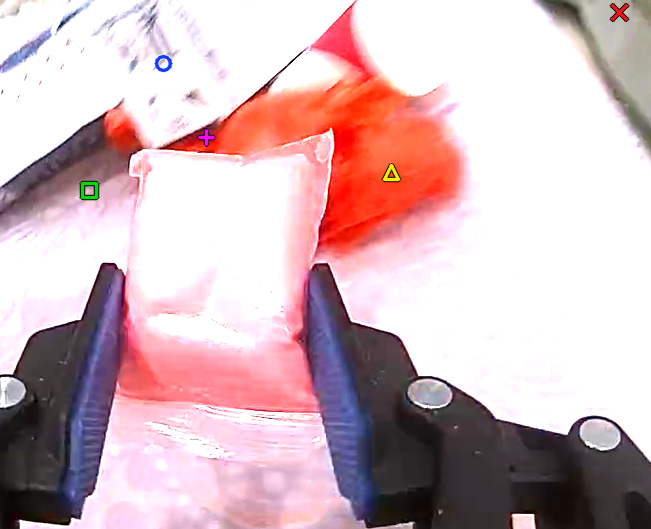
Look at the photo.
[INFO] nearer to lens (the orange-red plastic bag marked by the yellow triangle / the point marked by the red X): the orange-red plastic bag marked by the yellow triangle
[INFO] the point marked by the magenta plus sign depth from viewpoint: 8.6 inches
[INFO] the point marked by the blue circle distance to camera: 8.1 inches
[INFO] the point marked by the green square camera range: 11.0 inches
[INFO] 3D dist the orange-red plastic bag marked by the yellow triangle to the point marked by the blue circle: 3.8 inches
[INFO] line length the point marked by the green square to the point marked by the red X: 30.4 inches
